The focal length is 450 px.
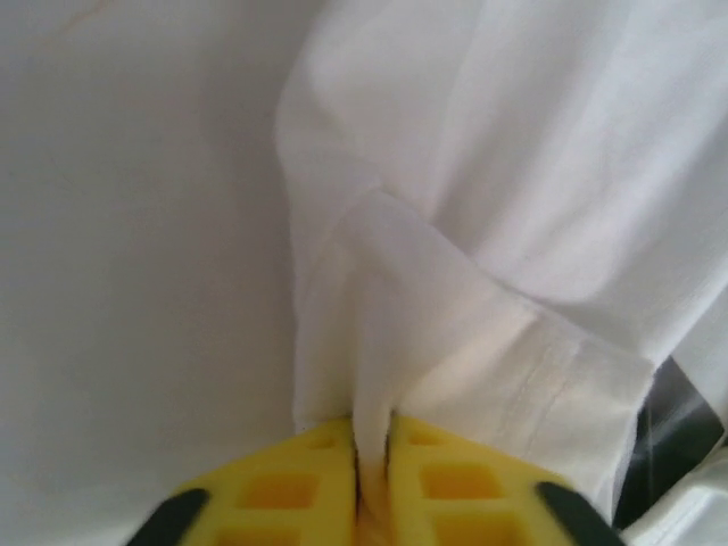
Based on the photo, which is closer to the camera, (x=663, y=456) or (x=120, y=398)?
(x=120, y=398)

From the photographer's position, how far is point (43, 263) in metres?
0.072

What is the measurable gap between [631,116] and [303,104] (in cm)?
6.6

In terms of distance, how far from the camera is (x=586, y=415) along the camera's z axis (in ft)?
0.334

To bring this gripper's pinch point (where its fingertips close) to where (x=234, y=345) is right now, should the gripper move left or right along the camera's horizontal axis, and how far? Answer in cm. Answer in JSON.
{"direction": "left", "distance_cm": 2.6}

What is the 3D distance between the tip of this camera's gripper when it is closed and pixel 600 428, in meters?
0.054

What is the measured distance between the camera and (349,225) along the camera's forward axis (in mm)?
81

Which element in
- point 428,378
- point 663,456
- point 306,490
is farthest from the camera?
point 663,456

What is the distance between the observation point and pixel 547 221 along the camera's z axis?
0.090 meters

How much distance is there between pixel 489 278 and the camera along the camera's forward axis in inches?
3.55

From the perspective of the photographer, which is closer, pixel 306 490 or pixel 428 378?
pixel 306 490

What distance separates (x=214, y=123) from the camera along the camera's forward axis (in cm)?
7.2

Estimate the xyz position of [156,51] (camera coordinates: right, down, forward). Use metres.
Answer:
(-0.031, -0.033, 0.067)

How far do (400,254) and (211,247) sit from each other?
34mm

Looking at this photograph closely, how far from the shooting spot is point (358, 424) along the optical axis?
8.3 centimetres

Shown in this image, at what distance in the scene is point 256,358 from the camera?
85 mm

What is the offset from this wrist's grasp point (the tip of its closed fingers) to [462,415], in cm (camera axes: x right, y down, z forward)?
(1.9, -0.5, 0.1)

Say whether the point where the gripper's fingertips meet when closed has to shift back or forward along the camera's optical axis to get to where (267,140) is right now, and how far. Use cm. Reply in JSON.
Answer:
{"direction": "back", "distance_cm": 1.9}

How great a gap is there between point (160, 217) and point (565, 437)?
0.097m

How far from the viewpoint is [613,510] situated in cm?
11.8

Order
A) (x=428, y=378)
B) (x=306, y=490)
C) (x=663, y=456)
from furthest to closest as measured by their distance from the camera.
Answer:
(x=663, y=456)
(x=428, y=378)
(x=306, y=490)

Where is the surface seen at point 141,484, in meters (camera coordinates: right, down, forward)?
(-0.044, 0.042, 0.087)

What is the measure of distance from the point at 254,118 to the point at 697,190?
0.310 feet

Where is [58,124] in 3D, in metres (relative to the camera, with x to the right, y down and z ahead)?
(-0.046, -0.022, 0.067)

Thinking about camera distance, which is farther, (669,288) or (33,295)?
(669,288)

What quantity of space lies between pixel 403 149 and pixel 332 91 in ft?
0.052

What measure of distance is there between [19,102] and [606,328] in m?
0.117
